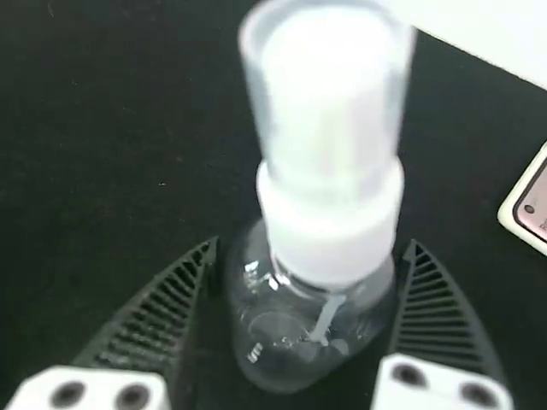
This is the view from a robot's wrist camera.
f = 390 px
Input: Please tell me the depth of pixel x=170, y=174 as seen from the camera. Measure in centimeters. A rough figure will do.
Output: 21
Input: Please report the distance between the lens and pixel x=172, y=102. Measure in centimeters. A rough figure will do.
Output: 23
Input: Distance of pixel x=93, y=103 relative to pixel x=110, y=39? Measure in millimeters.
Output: 60
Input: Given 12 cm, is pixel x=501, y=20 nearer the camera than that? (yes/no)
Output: no
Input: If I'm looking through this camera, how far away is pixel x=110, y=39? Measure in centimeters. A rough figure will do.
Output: 26
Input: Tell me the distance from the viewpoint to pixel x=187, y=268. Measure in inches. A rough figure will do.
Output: 5
